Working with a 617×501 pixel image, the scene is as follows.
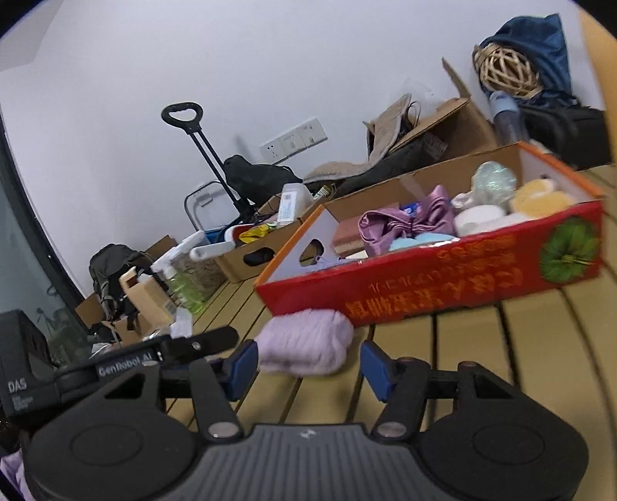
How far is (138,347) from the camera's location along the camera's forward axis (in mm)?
149

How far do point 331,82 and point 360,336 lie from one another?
89.8 cm

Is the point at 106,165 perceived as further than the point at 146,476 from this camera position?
Yes

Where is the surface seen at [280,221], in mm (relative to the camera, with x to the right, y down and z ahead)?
(-47, -94, 467)

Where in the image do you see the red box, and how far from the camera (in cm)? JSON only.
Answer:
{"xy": [444, 293], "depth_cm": 21.0}

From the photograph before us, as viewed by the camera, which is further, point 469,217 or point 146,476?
point 469,217

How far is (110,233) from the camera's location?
1.529 meters

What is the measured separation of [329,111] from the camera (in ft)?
2.851

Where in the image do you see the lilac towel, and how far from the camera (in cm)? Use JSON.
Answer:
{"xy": [305, 347], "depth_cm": 22.9}

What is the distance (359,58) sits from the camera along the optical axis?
724 mm

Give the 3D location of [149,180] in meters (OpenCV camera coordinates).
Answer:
(-0.814, -0.498, 1.236)

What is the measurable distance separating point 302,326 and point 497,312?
6.54 inches

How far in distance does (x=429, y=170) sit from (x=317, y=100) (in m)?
0.670

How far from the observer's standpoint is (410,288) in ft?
0.716

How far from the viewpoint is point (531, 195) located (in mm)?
191

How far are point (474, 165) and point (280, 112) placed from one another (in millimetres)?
804

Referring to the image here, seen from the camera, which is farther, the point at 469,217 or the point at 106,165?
the point at 106,165

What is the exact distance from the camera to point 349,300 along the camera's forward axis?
0.247m

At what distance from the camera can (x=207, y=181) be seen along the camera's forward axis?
1.162 m
